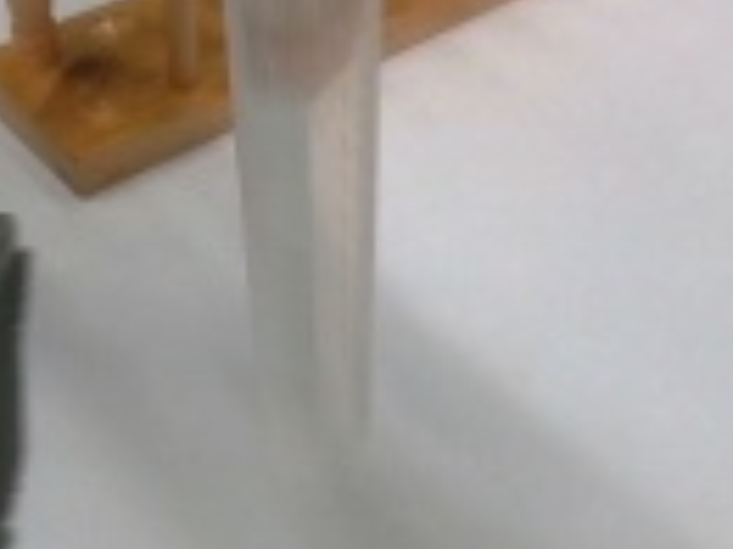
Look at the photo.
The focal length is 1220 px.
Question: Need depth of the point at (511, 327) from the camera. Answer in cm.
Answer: 31.5cm

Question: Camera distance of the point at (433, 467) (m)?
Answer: 0.281m

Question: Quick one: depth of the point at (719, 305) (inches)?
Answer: 12.7in

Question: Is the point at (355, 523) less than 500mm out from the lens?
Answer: yes

